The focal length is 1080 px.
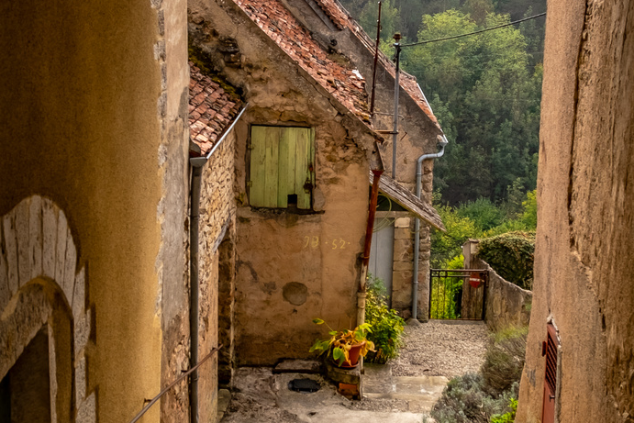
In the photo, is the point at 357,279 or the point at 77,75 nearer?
the point at 77,75

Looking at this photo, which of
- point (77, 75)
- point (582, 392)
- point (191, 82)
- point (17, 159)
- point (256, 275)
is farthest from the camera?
point (256, 275)

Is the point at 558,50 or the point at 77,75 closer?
the point at 77,75

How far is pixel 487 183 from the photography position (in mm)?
36860

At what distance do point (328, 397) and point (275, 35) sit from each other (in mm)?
4259

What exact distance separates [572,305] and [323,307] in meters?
7.44

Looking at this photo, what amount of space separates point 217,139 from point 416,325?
10292 mm

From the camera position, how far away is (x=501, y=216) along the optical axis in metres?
34.5

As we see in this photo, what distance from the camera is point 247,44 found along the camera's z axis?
11938 mm

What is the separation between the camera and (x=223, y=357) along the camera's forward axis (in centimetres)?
1198

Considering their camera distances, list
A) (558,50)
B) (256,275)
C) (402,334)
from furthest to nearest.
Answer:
(402,334)
(256,275)
(558,50)

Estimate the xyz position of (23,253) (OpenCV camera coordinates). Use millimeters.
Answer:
(-933, 135, 3426)

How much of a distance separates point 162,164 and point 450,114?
32.3m

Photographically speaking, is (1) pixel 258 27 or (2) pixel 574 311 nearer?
(2) pixel 574 311

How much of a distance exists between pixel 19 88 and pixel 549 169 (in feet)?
15.8

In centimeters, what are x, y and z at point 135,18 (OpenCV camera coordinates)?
(-85, -90, 510)

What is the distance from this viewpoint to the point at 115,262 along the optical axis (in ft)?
15.9

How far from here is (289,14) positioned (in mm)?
15121

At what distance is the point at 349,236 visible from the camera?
13.3 m

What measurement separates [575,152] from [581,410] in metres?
1.45

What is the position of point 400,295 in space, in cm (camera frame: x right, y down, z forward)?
(146, 148, 1889)

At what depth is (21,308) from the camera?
350cm

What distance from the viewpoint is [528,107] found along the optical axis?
3709cm
